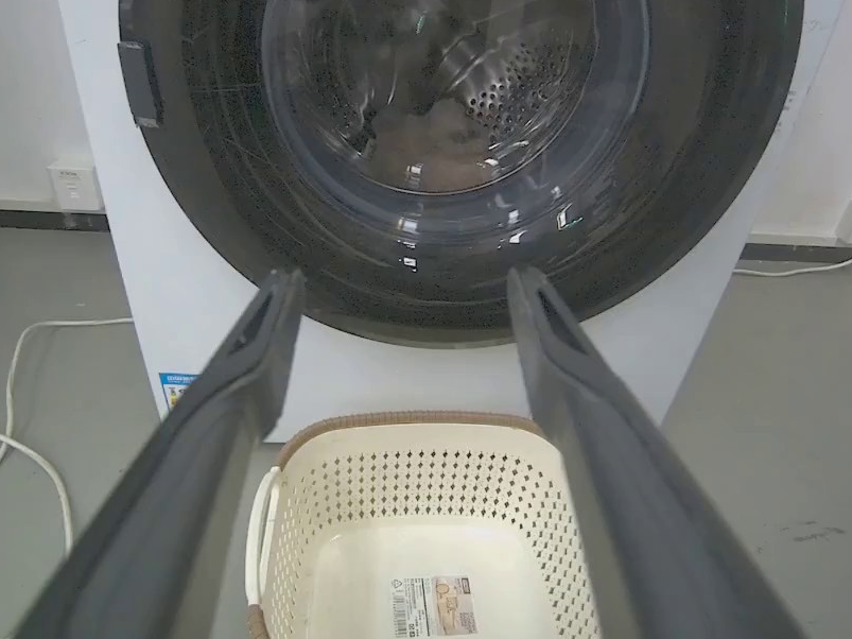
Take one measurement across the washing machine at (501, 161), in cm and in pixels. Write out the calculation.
True span ≈ 60.4 cm
Opposite edges: (96, 161), (777, 161)
Span in pixels = 777 - 96 = 681 px
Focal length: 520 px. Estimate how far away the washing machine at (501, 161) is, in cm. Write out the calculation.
Depth = focal length × true span / span in pixels = 520 × 60.4 / 681 = 46.1 cm
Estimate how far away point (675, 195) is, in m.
0.42
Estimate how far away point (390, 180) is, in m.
0.51
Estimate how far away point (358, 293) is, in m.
0.48
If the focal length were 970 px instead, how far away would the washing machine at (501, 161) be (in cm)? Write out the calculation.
Depth = focal length × true span / span in pixels = 970 × 60.4 / 681 = 86.0 cm
